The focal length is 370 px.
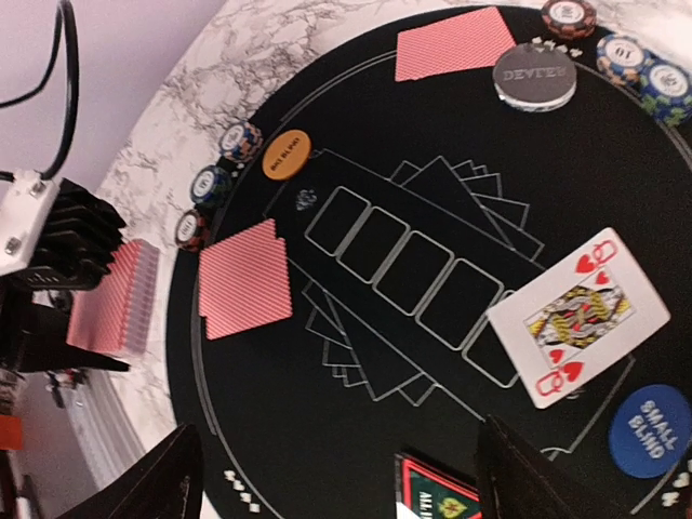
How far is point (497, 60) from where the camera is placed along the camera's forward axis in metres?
0.227

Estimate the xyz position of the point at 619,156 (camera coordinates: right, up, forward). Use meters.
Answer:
(0.171, 0.061, 0.176)

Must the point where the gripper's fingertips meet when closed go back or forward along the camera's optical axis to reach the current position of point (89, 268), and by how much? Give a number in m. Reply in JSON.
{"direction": "forward", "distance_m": 0.019}

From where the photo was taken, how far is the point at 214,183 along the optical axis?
32.1 centimetres

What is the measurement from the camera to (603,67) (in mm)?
185

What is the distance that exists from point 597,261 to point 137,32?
0.699 metres

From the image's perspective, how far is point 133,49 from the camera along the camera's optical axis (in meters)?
0.506

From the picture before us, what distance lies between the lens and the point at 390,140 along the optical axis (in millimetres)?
262

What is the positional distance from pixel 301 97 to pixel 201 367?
258 mm

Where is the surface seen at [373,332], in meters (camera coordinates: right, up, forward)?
(0.022, -0.047, 0.225)

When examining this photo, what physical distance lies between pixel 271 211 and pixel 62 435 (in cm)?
48.6

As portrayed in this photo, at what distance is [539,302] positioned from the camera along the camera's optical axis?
181 millimetres

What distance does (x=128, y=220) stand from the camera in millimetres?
442

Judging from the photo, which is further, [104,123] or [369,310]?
[104,123]

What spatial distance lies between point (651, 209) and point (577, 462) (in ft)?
0.474

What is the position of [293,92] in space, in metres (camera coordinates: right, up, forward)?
(-0.042, 0.160, 0.338)

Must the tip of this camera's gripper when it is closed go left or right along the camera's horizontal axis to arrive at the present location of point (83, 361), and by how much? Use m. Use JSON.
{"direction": "left", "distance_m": 0.140}

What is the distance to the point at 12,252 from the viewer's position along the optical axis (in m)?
0.100

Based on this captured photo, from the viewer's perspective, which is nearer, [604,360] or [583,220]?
[604,360]

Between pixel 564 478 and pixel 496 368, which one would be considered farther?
pixel 496 368

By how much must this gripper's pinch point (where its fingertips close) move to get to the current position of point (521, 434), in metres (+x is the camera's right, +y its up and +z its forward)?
(0.096, -0.041, 0.071)

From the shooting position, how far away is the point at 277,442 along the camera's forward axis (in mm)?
234

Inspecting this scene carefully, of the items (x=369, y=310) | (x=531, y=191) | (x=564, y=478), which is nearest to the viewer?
(x=564, y=478)

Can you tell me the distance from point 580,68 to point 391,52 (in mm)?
160

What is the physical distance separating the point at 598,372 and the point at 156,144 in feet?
1.797

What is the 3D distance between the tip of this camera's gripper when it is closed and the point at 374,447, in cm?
12.6

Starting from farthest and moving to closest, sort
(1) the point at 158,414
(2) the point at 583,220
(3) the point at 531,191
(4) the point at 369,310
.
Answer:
(1) the point at 158,414 > (4) the point at 369,310 > (3) the point at 531,191 > (2) the point at 583,220
